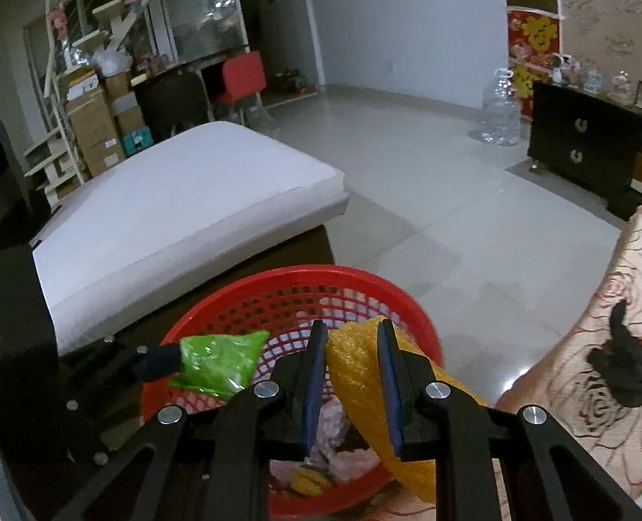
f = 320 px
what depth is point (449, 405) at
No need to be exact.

0.07 metres.

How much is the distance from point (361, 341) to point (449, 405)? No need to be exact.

0.06 metres.

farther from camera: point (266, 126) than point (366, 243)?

Yes.

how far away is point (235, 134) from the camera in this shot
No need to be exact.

0.77 metres.

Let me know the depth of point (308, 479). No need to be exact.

0.23 metres.

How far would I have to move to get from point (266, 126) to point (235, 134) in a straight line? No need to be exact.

1.92 metres.

